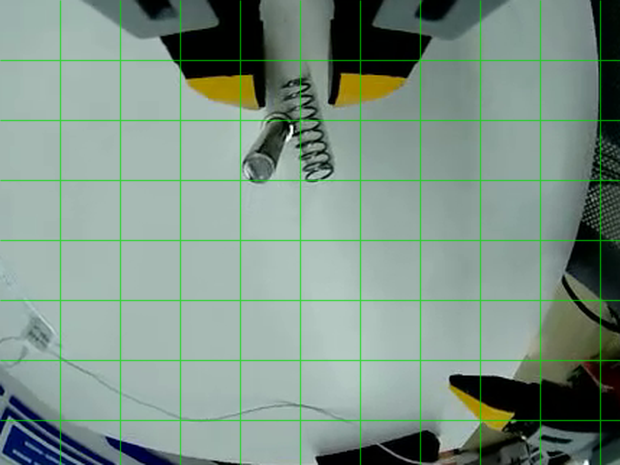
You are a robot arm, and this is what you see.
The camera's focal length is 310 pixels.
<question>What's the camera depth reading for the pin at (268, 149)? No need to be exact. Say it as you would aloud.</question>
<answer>ten centimetres</answer>
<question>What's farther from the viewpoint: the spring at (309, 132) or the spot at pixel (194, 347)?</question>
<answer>the spot at pixel (194, 347)</answer>
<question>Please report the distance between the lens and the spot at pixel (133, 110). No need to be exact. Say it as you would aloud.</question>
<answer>fourteen centimetres</answer>
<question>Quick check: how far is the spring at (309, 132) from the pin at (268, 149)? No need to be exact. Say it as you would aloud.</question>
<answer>five centimetres</answer>
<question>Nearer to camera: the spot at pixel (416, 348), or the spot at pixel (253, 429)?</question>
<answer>the spot at pixel (416, 348)</answer>
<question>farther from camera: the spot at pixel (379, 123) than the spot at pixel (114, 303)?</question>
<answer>no</answer>
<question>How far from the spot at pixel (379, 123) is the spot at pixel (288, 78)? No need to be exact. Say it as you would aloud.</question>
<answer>five centimetres</answer>
